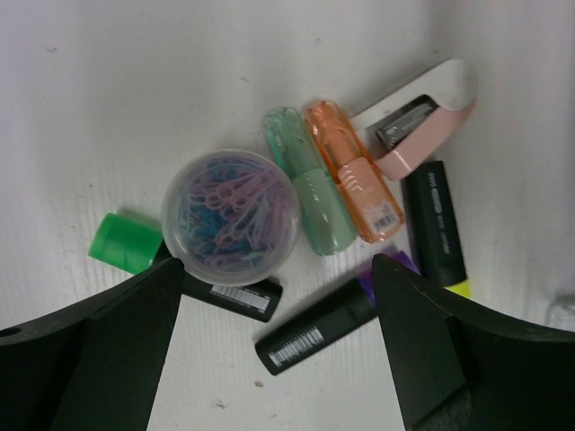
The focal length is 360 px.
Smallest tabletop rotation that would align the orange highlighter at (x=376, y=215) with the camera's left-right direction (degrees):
58
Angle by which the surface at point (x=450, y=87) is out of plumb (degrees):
89
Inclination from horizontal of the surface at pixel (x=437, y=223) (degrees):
6
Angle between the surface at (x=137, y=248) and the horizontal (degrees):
17
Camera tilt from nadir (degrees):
9
